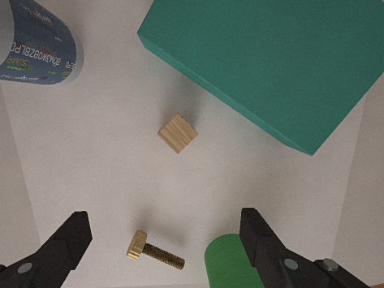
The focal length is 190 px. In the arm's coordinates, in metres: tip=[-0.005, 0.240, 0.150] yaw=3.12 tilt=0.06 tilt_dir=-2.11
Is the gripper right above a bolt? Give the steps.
Bolt: at (151, 251)
Going straight down, the gripper lands at: (168, 169)
Offset right in the picture: about -0.021 m
Offset up in the picture: about -0.091 m
Picture right, in the arm's axes = (cos(yaw), sin(yaw)) = (cos(3.12), sin(3.12)) = (-1.000, 0.022)
Picture up, in the arm's axes = (-sin(yaw), cos(yaw)) = (-0.022, -1.000)
Move = offset right * picture right + offset up * picture up = -0.021 * (-1.000, 0.022) + (-0.091) * (-0.022, -1.000) = (0.023, 0.091) m
Target = tip + move = (-0.005, 0.240) + (0.023, 0.091) = (0.018, 0.331) m
Length of the move = sqrt(0.023^2 + 0.091^2) = 0.094 m
Lined up (within 0.02 m)? 0.094 >= 0.02, so no
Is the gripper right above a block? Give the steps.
Block: at (177, 133)
Going straight down, the gripper lands at: (168, 169)
Offset right in the picture: about 0.010 m
Offset up in the picture: about 0.043 m
Picture right, in the arm's axes = (cos(yaw), sin(yaw)) = (cos(3.12), sin(3.12)) = (-1.000, 0.022)
Picture up, in the arm's axes = (-sin(yaw), cos(yaw)) = (-0.022, -1.000)
Move = offset right * picture right + offset up * picture up = 0.010 * (-1.000, 0.022) + 0.043 * (-0.022, -1.000) = (-0.011, -0.043) m
Target = tip + move = (-0.005, 0.240) + (-0.011, -0.043) = (-0.016, 0.197) m
Length of the move = sqrt((-0.011)^2 + (-0.043)^2) = 0.044 m
Lined up (within 0.02 m)? 0.044 >= 0.02, so no
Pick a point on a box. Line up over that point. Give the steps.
Box: at (274, 54)
Going straight down, the gripper lands at: (168, 169)
Offset right in the picture: about 0.084 m
Offset up in the picture: about 0.103 m
Picture right, in the arm's axes = (cos(yaw), sin(yaw)) = (cos(3.12), sin(3.12)) = (-1.000, 0.022)
Picture up, in the arm's axes = (-sin(yaw), cos(yaw)) = (-0.022, -1.000)
Move = offset right * picture right + offset up * picture up = 0.084 * (-1.000, 0.022) + 0.103 * (-0.022, -1.000) = (-0.086, -0.101) m
Target = tip + move = (-0.005, 0.240) + (-0.086, -0.101) = (-0.091, 0.139) m
Length of the move = sqrt((-0.086)^2 + (-0.101)^2) = 0.133 m
Already lined up (within 0.02 m)? 0.133 >= 0.02, so no
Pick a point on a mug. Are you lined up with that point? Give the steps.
Mug: at (233, 274)
Going straight down, the gripper lands at: (168, 169)
Offset right in the picture: about 0.060 m
Offset up in the picture: about -0.089 m
Picture right, in the arm's axes = (cos(yaw), sin(yaw)) = (cos(3.12), sin(3.12)) = (-1.000, 0.022)
Picture up, in the arm's axes = (-sin(yaw), cos(yaw)) = (-0.022, -1.000)
Move = offset right * picture right + offset up * picture up = 0.060 * (-1.000, 0.022) + (-0.089) * (-0.022, -1.000) = (-0.058, 0.090) m
Target = tip + move = (-0.005, 0.240) + (-0.058, 0.090) = (-0.063, 0.330) m
Length of the move = sqrt((-0.058)^2 + 0.090^2) = 0.107 m
Lined up (within 0.02 m)? 0.107 >= 0.02, so no
